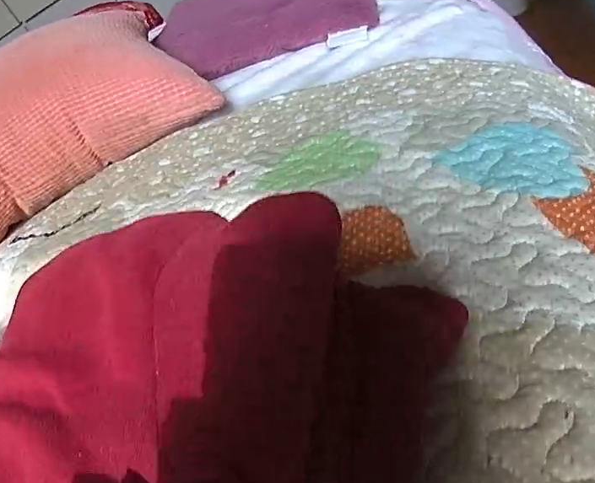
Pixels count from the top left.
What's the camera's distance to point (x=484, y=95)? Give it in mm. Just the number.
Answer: 377
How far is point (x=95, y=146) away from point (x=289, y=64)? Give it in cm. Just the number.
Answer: 24
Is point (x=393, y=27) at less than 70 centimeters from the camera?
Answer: Yes
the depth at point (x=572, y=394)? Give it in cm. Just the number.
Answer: 18
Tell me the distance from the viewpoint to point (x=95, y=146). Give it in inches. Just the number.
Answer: 20
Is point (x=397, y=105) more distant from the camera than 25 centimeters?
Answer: Yes
